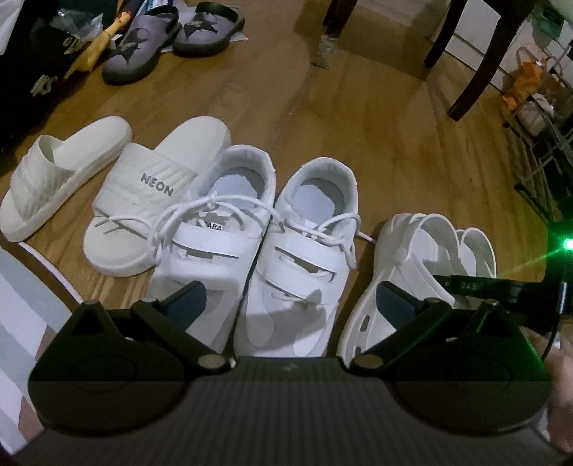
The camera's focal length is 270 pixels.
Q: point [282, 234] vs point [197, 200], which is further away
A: Point [282, 234].
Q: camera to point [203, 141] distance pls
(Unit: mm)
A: 333 millimeters.
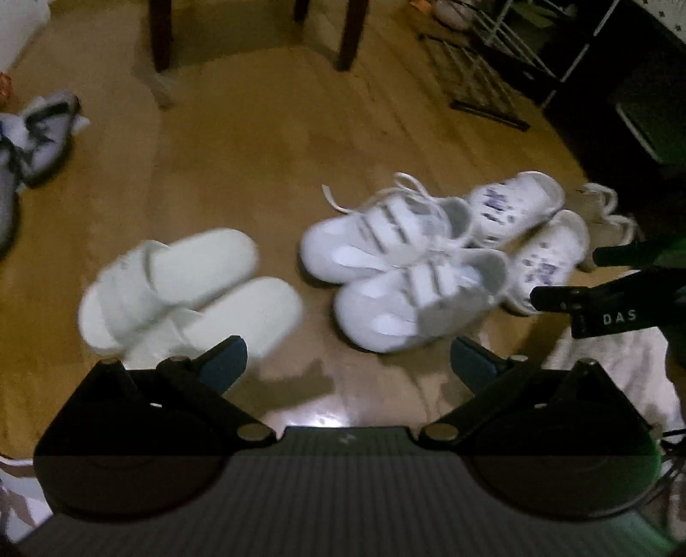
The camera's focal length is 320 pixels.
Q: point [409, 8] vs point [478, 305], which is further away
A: Point [409, 8].
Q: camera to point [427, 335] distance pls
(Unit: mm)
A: 374 millimeters.
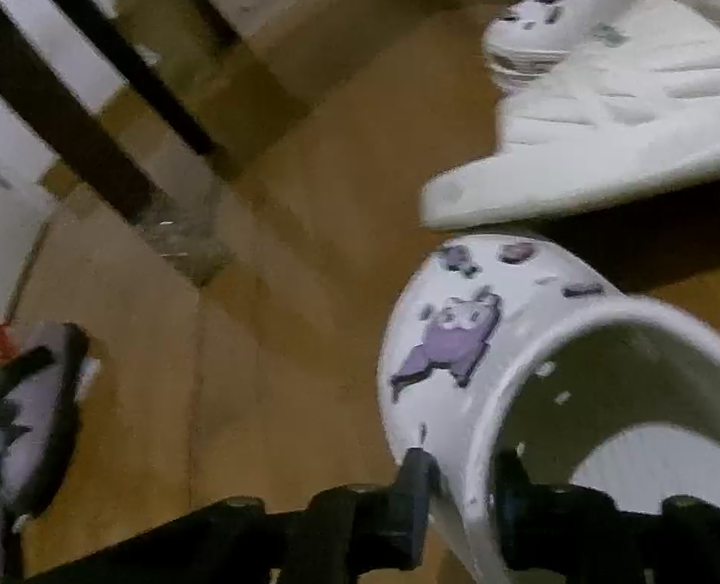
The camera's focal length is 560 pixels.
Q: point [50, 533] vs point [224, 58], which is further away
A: Point [224, 58].
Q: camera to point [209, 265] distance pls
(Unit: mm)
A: 519 millimeters.
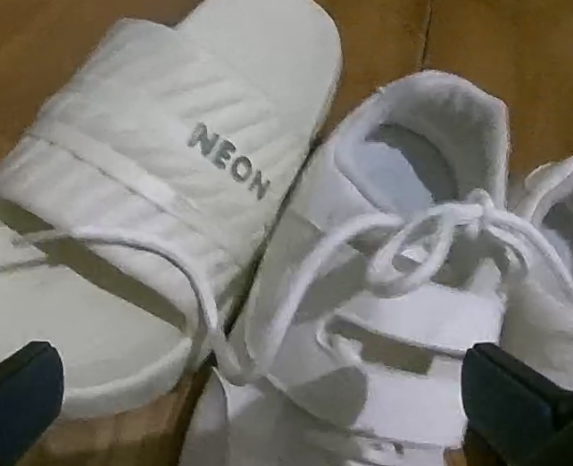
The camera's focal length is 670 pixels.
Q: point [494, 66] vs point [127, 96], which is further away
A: Point [494, 66].
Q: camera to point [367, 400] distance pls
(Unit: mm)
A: 206 millimeters.
